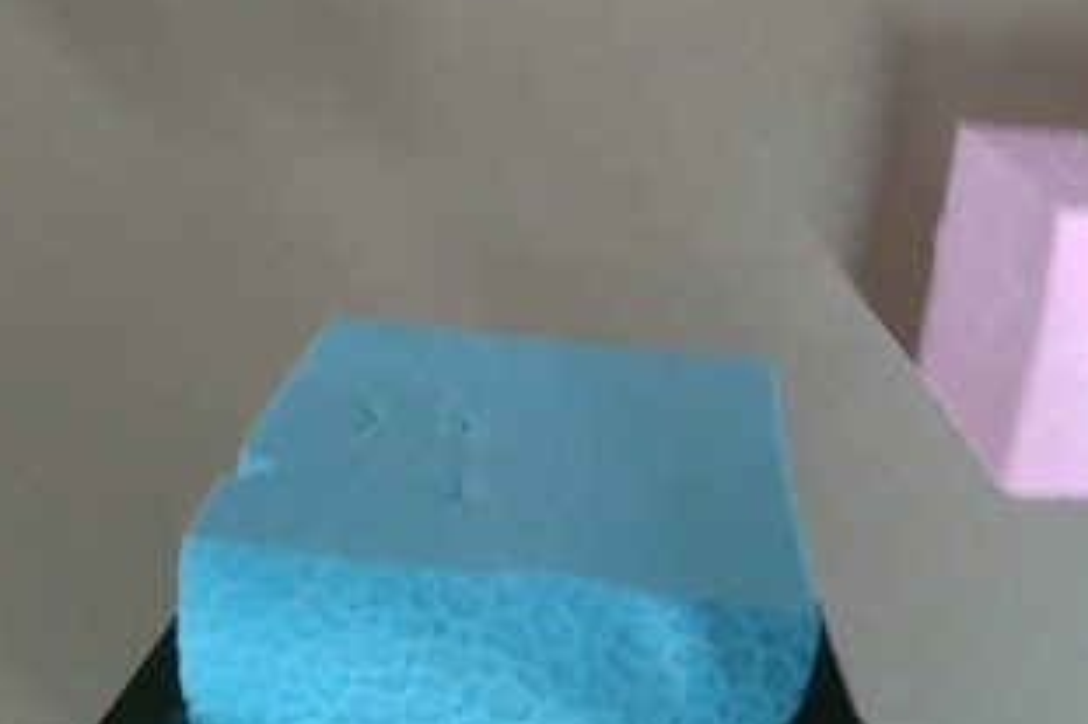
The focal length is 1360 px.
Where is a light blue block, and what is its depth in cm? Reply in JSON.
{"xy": [498, 631], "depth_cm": 12.3}
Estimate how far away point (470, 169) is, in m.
0.310
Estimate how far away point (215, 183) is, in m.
0.307
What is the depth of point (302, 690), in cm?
12.5
